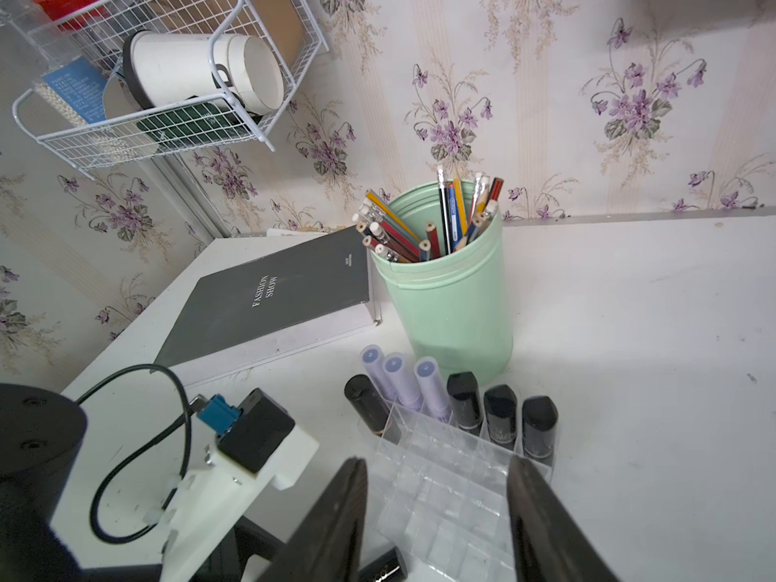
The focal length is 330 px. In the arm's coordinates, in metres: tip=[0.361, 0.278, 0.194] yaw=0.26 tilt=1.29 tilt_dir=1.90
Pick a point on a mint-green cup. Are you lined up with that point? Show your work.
Mint-green cup: at (449, 292)
Going straight down, the gripper lands at: (499, 580)
Offset right in the image ≈ -0.003 m
Offset up in the image ≈ 0.133 m
Image right, in the arm's axes = (cos(yaw), sin(yaw)) = (cos(0.26), sin(0.26)) = (0.966, 0.257)
Image up, in the arm's axes = (-sin(yaw), cos(yaw)) = (-0.257, 0.966)
Move = offset right × image right + offset up × image up = -0.003 × (0.966, 0.257) + 0.133 × (-0.257, 0.966) = (-0.037, 0.128) m
Target = tip + move = (0.361, 0.278) + (-0.037, 0.128) = (0.324, 0.406) m
Distance to move = √((-0.037)² + 0.128²) = 0.133 m
Lined up (within 0.02 m)? 0.133 ≥ 0.02, so no
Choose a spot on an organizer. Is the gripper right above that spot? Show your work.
Organizer: at (210, 120)
Going straight down, the gripper lands at: (499, 580)
Offset right in the image ≈ -0.213 m
Offset up in the image ≈ 0.301 m
Image right, in the arm's axes = (cos(yaw), sin(yaw)) = (cos(0.26), sin(0.26)) = (0.966, 0.257)
Image up, in the arm's axes = (-sin(yaw), cos(yaw)) = (-0.257, 0.966)
Move = offset right × image right + offset up × image up = -0.213 × (0.966, 0.257) + 0.301 × (-0.257, 0.966) = (-0.283, 0.236) m
Target = tip + move = (0.361, 0.278) + (-0.283, 0.236) = (0.078, 0.514) m
Distance to move = √((-0.283)² + 0.236²) = 0.368 m
Lined up (within 0.02 m)? 0.368 ≥ 0.02, so no
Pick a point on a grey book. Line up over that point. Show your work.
Grey book: at (287, 301)
Going straight down, the gripper lands at: (499, 580)
Offset right in the image ≈ -0.221 m
Offset up in the image ≈ 0.250 m
Image right, in the arm's axes = (cos(yaw), sin(yaw)) = (cos(0.26), sin(0.26)) = (0.966, 0.257)
Image up, in the arm's axes = (-sin(yaw), cos(yaw)) = (-0.257, 0.966)
Move = offset right × image right + offset up × image up = -0.221 × (0.966, 0.257) + 0.250 × (-0.257, 0.966) = (-0.278, 0.185) m
Target = tip + move = (0.361, 0.278) + (-0.278, 0.185) = (0.083, 0.463) m
Distance to move = √((-0.278)² + 0.185²) = 0.334 m
Already lined up (within 0.02 m)? 0.334 ≥ 0.02, so no
